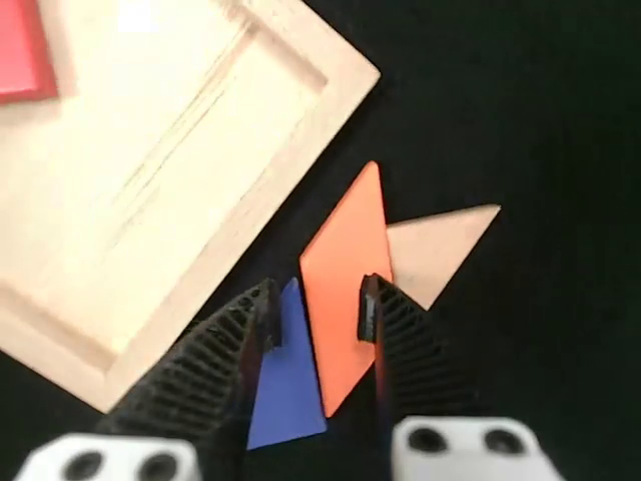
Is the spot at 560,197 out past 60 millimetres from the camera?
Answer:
yep
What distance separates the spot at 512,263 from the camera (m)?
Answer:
0.144 metres from the camera.
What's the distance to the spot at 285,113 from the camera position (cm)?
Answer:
12.6 centimetres or so.
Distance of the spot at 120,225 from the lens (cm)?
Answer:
Roughly 12.7 centimetres.
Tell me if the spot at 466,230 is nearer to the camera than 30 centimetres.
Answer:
yep
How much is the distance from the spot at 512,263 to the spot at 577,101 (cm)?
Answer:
5.2 centimetres or so.
